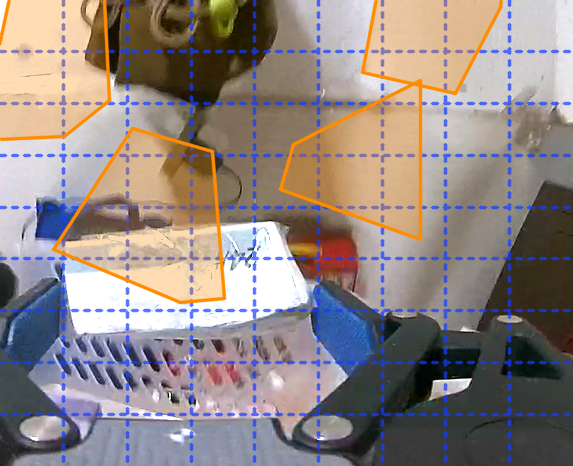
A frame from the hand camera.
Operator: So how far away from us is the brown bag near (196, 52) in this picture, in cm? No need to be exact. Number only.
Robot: 62
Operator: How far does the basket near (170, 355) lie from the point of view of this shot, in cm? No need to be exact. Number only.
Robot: 13
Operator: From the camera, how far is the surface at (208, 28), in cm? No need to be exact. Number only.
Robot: 59
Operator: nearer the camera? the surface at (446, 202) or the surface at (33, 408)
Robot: surface at (33, 408)
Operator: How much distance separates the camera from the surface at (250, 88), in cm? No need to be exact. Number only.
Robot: 88
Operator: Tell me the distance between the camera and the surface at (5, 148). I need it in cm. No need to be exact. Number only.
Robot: 79
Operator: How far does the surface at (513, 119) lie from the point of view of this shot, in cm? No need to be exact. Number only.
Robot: 103
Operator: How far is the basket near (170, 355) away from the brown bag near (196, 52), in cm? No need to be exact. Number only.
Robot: 57
